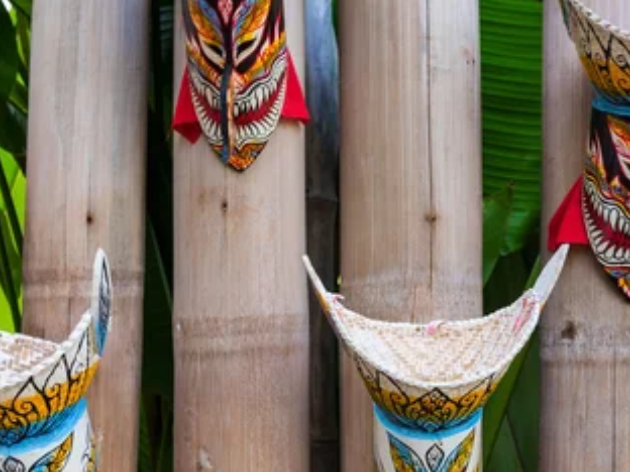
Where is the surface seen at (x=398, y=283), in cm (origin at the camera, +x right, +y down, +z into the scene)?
(7, 4, 71)

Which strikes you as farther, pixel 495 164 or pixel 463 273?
pixel 495 164

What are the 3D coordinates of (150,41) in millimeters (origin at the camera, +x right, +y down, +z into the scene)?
(-162, -191, 835)

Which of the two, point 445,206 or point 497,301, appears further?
point 497,301

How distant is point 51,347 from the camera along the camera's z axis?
643 mm

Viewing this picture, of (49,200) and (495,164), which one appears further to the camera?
(495,164)

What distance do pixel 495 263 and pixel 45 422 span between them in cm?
59

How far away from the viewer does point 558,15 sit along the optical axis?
2.55 ft

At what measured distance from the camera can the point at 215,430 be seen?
69cm

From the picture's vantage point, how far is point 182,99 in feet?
2.38

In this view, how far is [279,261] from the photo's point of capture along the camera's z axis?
71 cm

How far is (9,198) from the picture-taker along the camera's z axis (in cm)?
102

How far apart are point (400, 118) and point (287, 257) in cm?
15

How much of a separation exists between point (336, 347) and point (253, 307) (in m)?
0.17

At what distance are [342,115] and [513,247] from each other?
36 cm

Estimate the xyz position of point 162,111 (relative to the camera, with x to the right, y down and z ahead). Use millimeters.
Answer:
(-170, -138, 942)

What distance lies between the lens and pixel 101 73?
2.44 feet

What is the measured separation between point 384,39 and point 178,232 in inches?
9.6

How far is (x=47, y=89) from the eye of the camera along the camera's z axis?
2.44ft

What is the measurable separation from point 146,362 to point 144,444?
19 cm

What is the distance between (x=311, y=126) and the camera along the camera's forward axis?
2.90 feet
